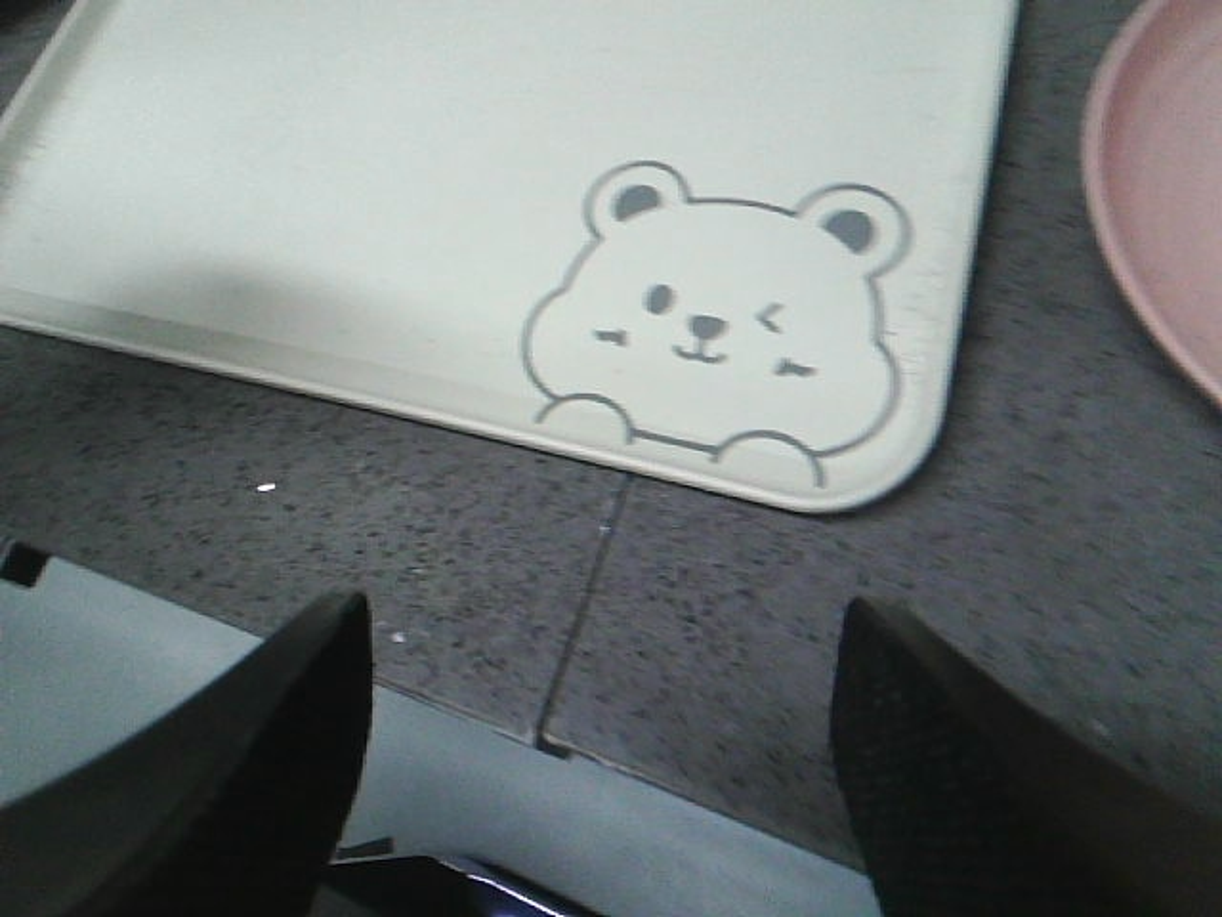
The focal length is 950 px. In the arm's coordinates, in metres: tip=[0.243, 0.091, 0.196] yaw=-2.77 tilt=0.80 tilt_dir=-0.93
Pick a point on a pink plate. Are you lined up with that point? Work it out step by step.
Pink plate: at (1152, 132)
Spot straight below the gripper: (739, 752)
Error right in the picture: about 0.126 m
Error up in the picture: about 0.168 m
Picture right, in the arm's axes = (cos(yaw), sin(yaw)) = (cos(-2.77), sin(-2.77)) = (-0.932, -0.363)
Picture up, in the arm's axes = (-sin(yaw), cos(yaw)) = (0.363, -0.932)
Move = error right * picture right + error up * picture up = 0.126 * (-0.932, -0.363) + 0.168 * (0.363, -0.932) = (-0.056, -0.202) m
Target = tip + move = (0.243, 0.091) + (-0.056, -0.202) = (0.187, -0.111) m
Length of the move = sqrt((-0.056)^2 + (-0.202)^2) = 0.210 m
Lined up (within 0.02 m)? 0.210 >= 0.02, so no
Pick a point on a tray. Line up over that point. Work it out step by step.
Tray: at (652, 237)
Spot straight below the gripper: (739, 752)
Error right in the picture: about -0.021 m
Error up in the picture: about 0.157 m
Picture right, in the arm's axes = (cos(yaw), sin(yaw)) = (cos(-2.77), sin(-2.77)) = (-0.932, -0.363)
Picture up, in the arm's axes = (-sin(yaw), cos(yaw)) = (0.363, -0.932)
Move = error right * picture right + error up * picture up = -0.021 * (-0.932, -0.363) + 0.157 * (0.363, -0.932) = (0.077, -0.139) m
Target = tip + move = (0.243, 0.091) + (0.077, -0.139) = (0.320, -0.048) m
Length of the move = sqrt(0.077^2 + (-0.139)^2) = 0.159 m
Lined up to begin with (within 0.02 m)? 0.159 >= 0.02, so no
